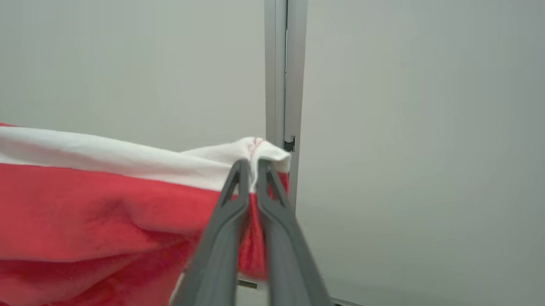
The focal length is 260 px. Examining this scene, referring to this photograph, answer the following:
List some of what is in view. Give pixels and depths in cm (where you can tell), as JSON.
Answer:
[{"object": "garment", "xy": [58, 214]}, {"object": "metal post", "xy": [282, 56], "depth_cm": 44.6}]

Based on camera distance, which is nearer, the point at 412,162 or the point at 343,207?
the point at 412,162

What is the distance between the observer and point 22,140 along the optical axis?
163mm

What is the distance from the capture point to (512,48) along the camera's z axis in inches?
14.78

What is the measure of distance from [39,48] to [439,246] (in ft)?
3.163

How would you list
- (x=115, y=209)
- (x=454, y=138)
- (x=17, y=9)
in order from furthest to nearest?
(x=17, y=9) → (x=454, y=138) → (x=115, y=209)

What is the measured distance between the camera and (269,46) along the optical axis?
0.443 m

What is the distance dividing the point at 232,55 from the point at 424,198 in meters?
0.443

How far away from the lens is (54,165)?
0.556 ft

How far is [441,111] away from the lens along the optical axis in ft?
1.402

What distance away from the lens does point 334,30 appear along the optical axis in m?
0.413

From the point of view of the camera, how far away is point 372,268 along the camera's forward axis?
1.902 feet

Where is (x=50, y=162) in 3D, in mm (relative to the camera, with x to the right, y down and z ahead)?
(-158, 7, 169)

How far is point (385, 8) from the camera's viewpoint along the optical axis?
0.389 metres

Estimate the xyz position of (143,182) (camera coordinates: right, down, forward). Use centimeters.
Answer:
(-8.4, 1.9, 16.1)

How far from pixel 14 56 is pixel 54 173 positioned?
65.2 cm

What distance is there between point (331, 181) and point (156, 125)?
390 mm

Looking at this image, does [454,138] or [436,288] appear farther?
[436,288]
